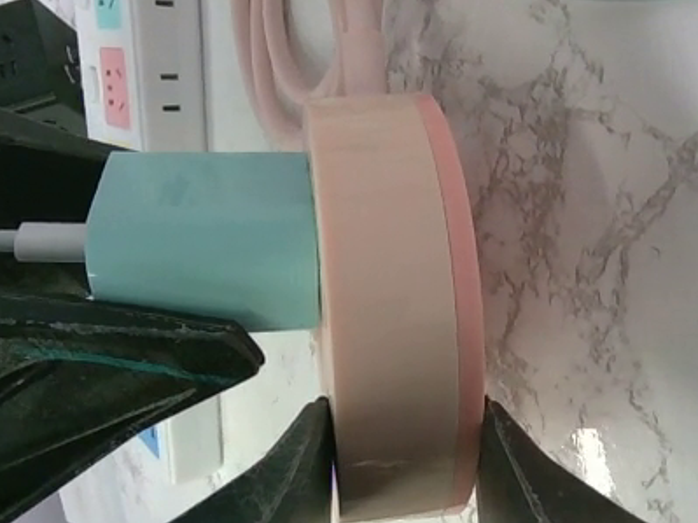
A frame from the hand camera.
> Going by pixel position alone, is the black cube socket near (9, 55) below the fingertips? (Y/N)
N
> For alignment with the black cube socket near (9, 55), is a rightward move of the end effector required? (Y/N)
N
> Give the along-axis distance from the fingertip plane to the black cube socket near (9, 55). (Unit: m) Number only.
0.255
